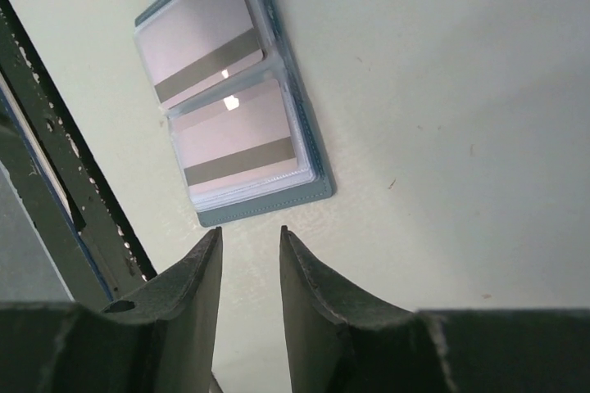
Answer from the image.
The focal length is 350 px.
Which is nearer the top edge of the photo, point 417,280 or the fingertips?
The fingertips

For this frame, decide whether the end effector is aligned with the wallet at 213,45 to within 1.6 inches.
Yes

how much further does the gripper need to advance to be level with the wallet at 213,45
0.132 meters

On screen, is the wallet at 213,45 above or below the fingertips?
Above

